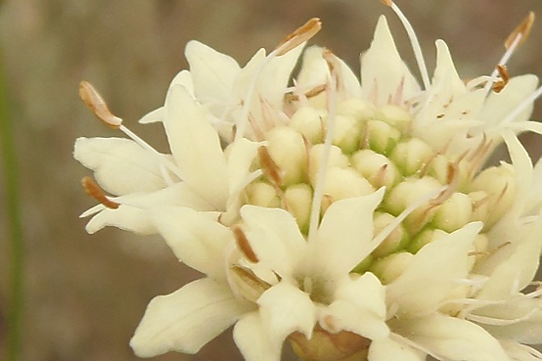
i need the depth for the flower petal @ (196, 147)
[A] 14.3 cm [B] 5.2 cm [C] 3.1 cm [D] 8.6 cm
Answer:
D
Camera-to-spot at (346, 119) range?
[A] 14.9 cm [B] 8.9 cm
Answer:
B
What is the distance between the camera and the clustered florets?
[A] 8.1 cm [B] 4.5 cm [C] 2.5 cm [D] 14.6 cm
Answer:
A
